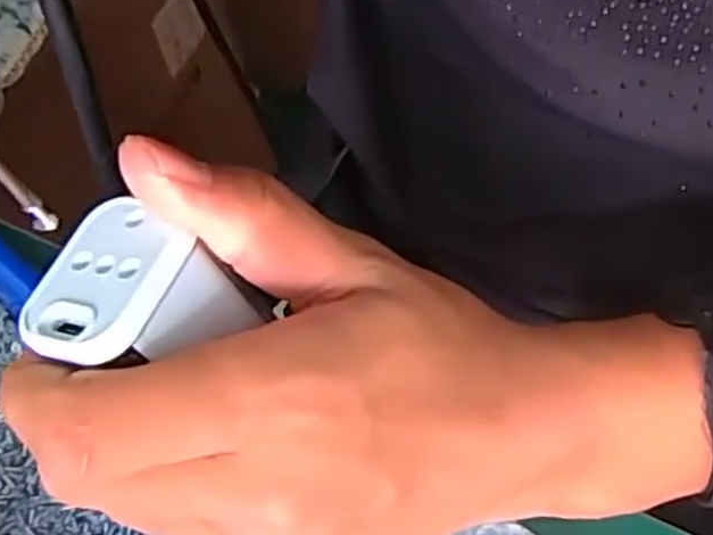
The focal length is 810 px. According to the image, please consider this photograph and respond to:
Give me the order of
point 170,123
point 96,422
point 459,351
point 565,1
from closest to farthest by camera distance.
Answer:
point 96,422
point 459,351
point 565,1
point 170,123

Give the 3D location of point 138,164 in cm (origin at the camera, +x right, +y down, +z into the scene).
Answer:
(-4.2, -1.9, 17.0)

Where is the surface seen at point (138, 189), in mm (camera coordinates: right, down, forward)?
(-44, -15, 176)

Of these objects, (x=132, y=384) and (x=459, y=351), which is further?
(x=459, y=351)

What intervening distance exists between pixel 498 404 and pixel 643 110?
98 mm

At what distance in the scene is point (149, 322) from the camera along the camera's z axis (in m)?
0.17

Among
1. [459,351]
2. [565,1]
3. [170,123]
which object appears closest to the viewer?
[459,351]

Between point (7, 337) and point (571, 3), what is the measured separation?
0.24 meters

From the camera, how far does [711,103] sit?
0.714ft

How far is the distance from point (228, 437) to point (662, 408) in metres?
0.11

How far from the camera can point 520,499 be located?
20.8cm

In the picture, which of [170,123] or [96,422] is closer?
[96,422]

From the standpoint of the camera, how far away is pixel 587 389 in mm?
202

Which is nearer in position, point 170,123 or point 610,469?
point 610,469

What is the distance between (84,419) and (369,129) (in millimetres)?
204

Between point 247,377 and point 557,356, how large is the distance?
85 millimetres

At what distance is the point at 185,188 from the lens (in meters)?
0.17

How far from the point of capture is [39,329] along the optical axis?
171 millimetres

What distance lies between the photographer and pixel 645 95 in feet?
0.76

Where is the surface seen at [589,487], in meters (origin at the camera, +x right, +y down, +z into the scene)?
(0.063, 0.059, 0.208)

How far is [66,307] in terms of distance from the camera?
174 mm

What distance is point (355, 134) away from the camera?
1.104 ft

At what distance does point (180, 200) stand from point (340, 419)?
5.5 centimetres
